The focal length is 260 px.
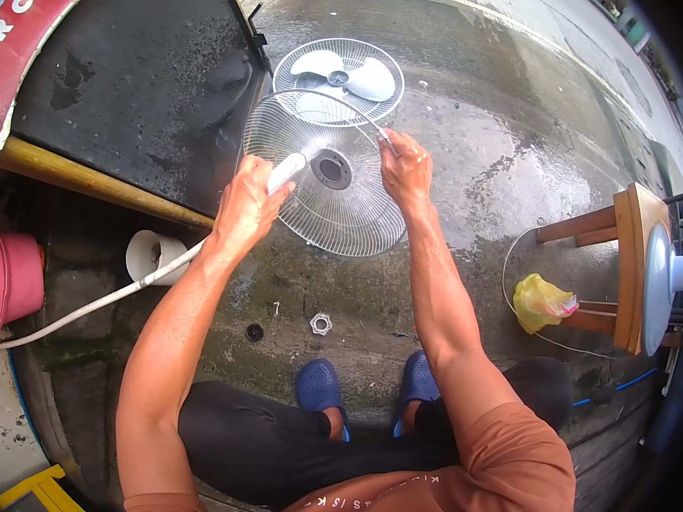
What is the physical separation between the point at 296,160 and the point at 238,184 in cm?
9.3

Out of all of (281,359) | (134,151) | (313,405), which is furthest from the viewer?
(281,359)

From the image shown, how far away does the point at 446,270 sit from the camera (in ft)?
1.177

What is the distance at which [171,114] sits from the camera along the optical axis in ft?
1.132

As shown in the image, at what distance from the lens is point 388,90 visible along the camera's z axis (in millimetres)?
730

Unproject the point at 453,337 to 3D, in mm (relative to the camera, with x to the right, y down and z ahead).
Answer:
(160, 114, 335)

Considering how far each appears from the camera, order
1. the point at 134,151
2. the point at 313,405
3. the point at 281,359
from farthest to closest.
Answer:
1. the point at 281,359
2. the point at 313,405
3. the point at 134,151

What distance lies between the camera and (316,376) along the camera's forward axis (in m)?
0.616

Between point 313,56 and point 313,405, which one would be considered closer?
point 313,405

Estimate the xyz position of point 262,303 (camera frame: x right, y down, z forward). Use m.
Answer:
(-0.214, 0.130, 0.691)

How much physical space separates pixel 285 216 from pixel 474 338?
0.556 meters

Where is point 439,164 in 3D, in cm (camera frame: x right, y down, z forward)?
(30.4, -27.4, 72.8)

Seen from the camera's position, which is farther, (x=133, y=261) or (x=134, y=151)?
(x=133, y=261)

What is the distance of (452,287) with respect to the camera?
35.1cm

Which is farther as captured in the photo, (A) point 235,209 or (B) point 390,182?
(B) point 390,182

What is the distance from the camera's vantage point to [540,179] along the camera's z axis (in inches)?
27.83

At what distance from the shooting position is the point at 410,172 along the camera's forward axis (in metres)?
0.359

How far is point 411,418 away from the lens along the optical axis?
537 mm

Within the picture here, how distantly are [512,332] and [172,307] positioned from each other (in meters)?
0.869

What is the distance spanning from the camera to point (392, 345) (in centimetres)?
68.5

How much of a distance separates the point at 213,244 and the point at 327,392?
0.483m

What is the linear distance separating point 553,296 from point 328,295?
633mm

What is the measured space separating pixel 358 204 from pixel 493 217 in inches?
16.74
